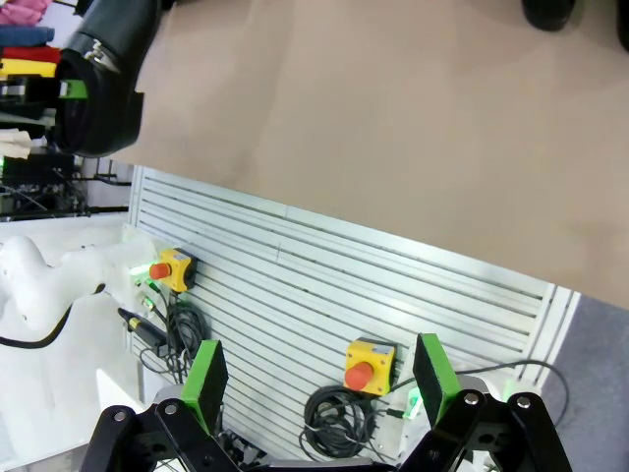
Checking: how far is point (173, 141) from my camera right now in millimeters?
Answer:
614
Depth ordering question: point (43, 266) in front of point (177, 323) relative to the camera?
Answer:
yes
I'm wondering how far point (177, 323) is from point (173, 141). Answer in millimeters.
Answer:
446
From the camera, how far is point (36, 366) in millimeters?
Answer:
1419
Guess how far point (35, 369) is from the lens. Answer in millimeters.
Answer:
1415
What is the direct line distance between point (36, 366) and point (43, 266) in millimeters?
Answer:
1397
